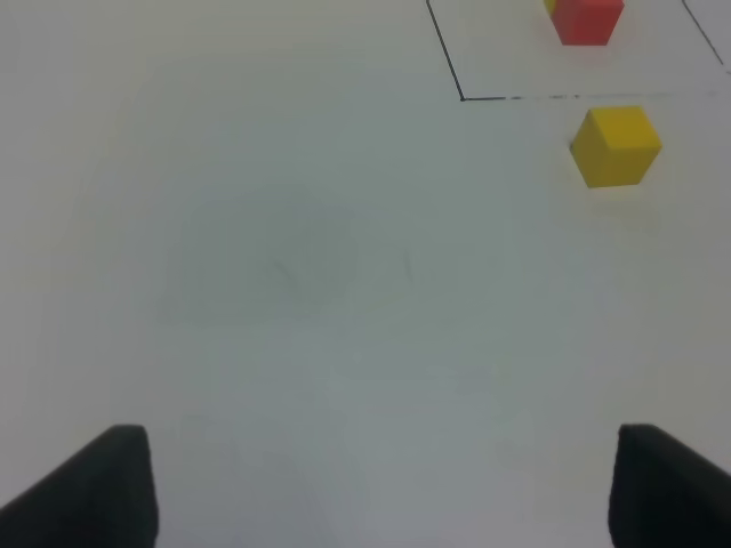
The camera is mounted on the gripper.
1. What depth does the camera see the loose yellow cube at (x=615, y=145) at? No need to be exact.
Approximately 18 inches
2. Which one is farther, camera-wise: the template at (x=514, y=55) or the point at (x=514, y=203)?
The template at (x=514, y=55)
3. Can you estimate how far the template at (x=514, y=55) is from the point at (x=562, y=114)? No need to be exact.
Approximately 3 inches
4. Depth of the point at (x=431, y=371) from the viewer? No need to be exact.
Approximately 16 inches
